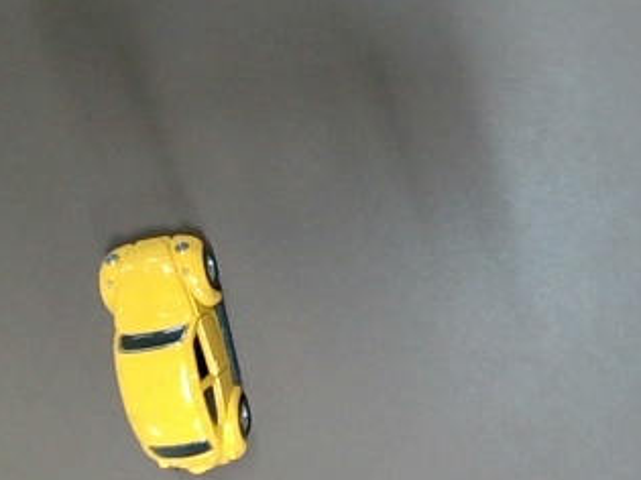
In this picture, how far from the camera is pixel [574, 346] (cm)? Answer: 32.1 centimeters
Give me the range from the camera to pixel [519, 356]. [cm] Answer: 32.6 centimeters
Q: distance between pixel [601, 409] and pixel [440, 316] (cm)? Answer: 7.8 centimeters
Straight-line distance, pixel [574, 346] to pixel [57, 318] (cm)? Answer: 22.5 centimeters
